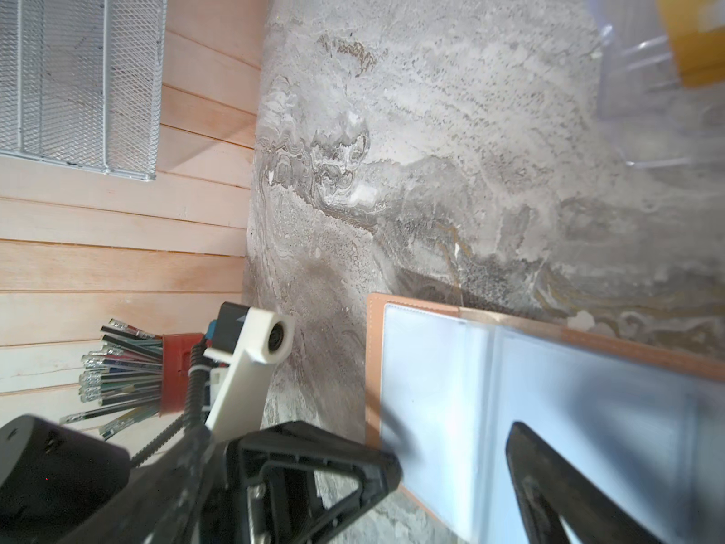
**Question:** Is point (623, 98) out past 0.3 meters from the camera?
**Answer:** no

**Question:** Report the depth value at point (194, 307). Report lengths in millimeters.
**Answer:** 547 millimeters

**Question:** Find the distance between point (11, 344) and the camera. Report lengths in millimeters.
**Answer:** 421 millimeters

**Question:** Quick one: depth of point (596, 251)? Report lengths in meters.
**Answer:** 0.111 meters

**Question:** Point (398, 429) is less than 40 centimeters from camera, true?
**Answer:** yes

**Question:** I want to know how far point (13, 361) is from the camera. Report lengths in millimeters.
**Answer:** 426 millimeters

